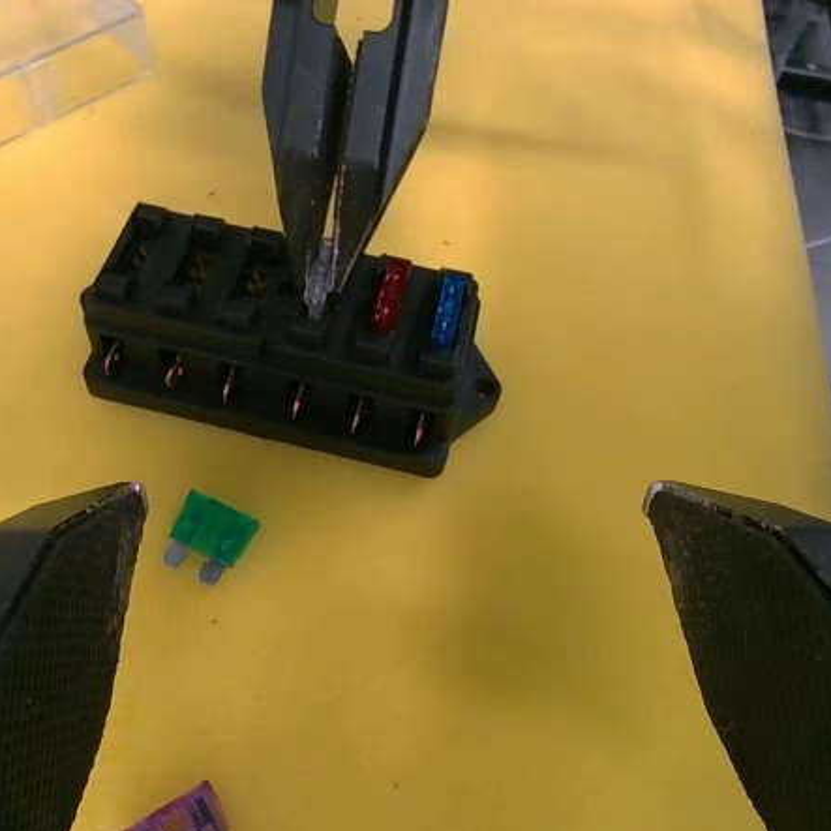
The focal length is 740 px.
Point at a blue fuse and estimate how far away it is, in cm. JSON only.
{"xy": [453, 291], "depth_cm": 17.0}
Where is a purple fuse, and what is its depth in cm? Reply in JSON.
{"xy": [190, 826], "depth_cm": 14.2}
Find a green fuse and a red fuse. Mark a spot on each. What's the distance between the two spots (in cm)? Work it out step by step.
Green fuse: pixel (211, 529), depth ≈ 17.0 cm
Red fuse: pixel (394, 280), depth ≈ 17.0 cm
Difference in the image plane ≈ 7.1 cm
Depth difference = 17.0 - 17.0 = 0.0 cm
Distance = √(difference in the image plane² + depth difference²) = √(7.1² + 0.0²) = 7.1 cm
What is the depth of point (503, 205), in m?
0.23
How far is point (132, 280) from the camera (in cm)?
17.1
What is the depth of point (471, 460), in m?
0.19
